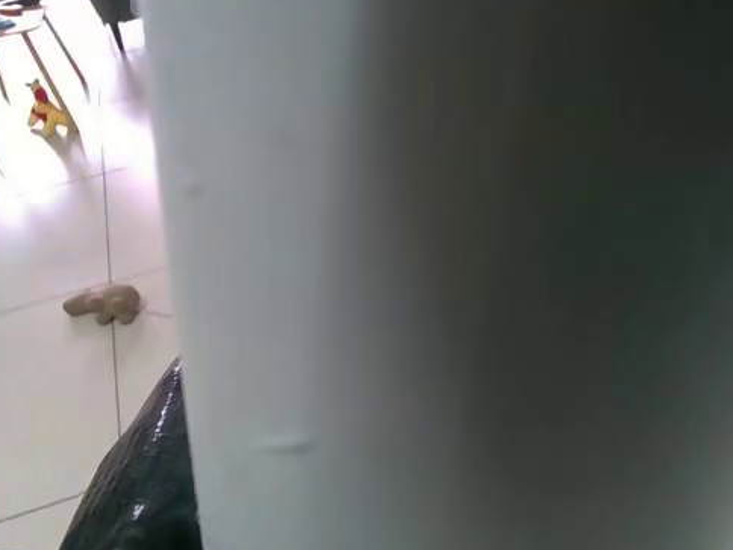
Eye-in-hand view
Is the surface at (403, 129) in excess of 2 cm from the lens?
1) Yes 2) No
1
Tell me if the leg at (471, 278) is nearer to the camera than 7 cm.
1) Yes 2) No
1
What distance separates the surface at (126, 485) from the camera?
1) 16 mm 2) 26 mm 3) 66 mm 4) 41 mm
3
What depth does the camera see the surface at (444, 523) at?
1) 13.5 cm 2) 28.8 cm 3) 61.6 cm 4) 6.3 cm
4
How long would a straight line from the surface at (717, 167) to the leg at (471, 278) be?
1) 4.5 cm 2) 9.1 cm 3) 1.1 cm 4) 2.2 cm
4
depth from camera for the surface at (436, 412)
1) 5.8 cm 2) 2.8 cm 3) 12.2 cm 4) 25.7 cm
1
